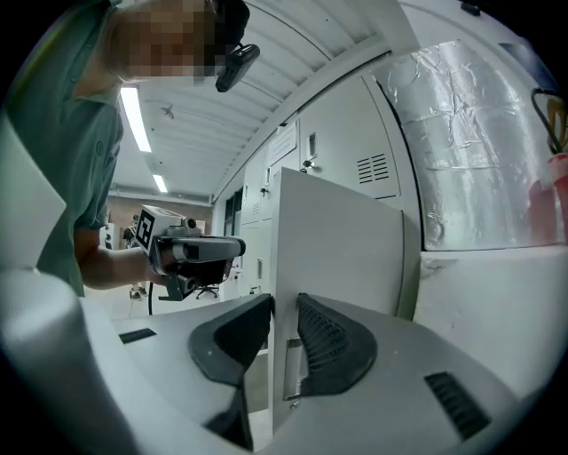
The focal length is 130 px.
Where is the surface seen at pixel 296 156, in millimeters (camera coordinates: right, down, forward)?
(41, -266, 466)

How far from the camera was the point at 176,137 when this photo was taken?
156.4cm

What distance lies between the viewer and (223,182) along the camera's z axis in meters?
3.30

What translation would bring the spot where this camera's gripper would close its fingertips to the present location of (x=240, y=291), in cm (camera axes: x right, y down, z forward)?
(-29.0, 36.8, 70.5)

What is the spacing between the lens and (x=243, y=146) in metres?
2.07

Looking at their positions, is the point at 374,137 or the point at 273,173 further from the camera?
the point at 273,173

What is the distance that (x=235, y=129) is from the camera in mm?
1657

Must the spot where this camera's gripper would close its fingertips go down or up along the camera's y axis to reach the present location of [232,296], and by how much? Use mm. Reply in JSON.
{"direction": "down", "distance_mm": 963}

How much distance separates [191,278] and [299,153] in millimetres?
495

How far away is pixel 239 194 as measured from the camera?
3.44m

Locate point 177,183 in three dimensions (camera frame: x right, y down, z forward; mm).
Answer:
(-3228, -1321, 3228)

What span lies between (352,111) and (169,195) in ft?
17.79

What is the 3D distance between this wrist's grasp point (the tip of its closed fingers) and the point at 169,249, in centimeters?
18.7

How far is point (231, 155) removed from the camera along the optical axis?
229.3 cm

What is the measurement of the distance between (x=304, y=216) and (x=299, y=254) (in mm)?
33

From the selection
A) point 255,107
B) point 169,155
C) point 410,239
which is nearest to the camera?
point 410,239

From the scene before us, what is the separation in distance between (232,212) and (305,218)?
13.007 feet

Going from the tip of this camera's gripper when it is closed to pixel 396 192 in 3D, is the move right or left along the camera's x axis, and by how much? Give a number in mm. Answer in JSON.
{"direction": "right", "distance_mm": 225}

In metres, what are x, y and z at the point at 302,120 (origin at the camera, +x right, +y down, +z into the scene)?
(0.066, -0.434, 0.454)

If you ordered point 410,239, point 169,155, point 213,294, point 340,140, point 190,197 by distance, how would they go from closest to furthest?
point 410,239 → point 340,140 → point 169,155 → point 213,294 → point 190,197

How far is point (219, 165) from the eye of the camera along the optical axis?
2651mm

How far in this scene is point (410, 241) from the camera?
19.2 centimetres

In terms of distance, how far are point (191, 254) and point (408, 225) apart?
0.37 m

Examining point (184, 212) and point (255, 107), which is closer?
point (255, 107)

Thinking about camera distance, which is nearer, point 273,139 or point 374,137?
point 374,137

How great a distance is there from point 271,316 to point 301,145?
1.715 ft

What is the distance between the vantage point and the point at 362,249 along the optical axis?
0.442ft
